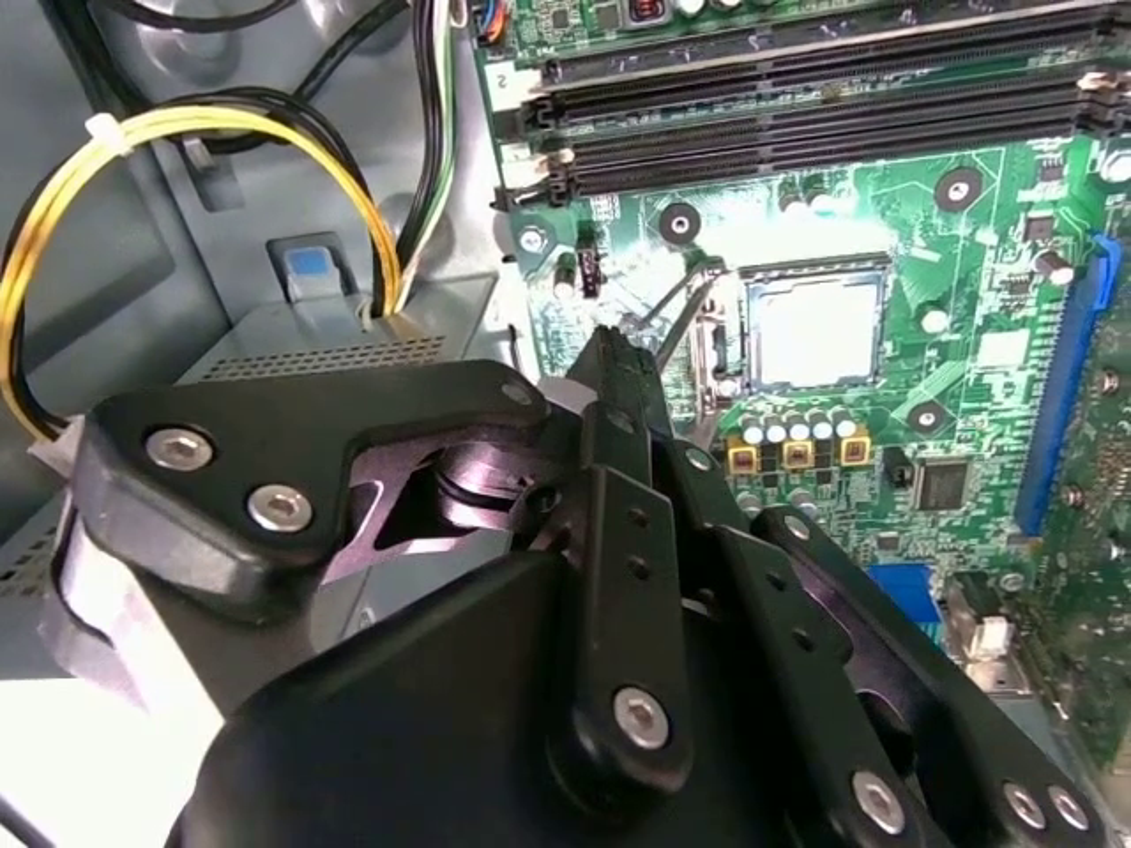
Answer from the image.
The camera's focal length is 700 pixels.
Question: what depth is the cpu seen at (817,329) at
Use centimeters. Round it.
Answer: The depth is 21 centimeters.

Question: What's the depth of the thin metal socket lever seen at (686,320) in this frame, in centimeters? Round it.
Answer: Looks like 21 centimeters.

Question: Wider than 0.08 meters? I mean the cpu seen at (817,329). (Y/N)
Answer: N

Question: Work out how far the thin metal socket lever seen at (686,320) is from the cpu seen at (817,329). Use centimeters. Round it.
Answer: It's about 4 centimeters.

